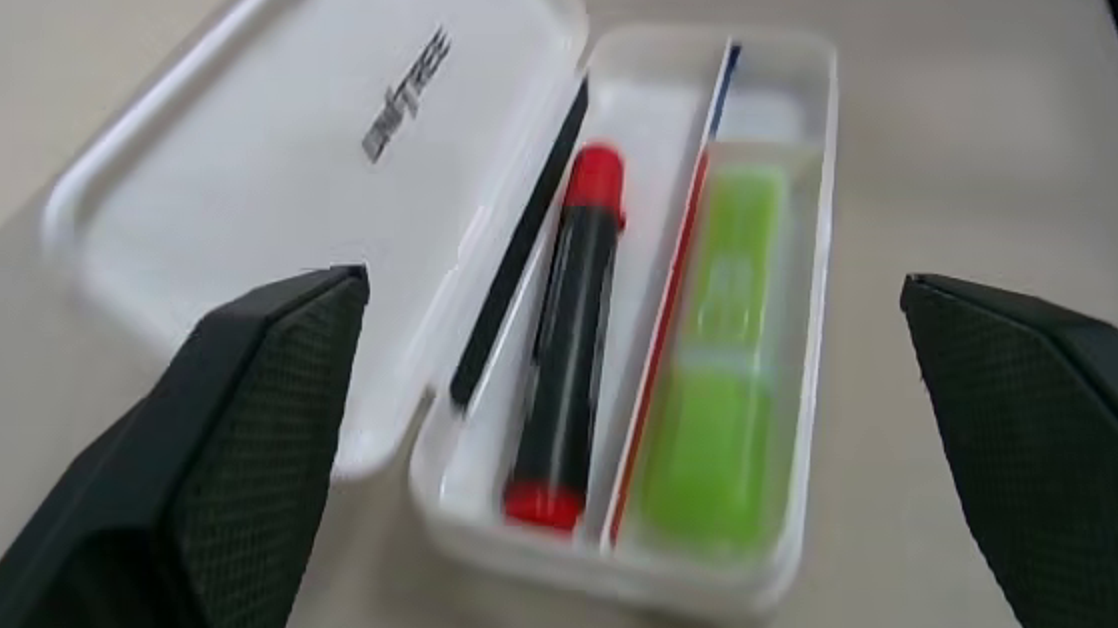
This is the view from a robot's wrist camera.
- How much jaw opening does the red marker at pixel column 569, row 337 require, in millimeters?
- 18 millimeters.
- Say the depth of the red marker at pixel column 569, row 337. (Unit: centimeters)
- 20.1 centimeters.
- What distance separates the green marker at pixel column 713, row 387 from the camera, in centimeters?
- 18.9 centimeters.
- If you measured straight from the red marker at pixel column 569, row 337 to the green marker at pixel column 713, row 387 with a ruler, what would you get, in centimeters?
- 3.8 centimeters.
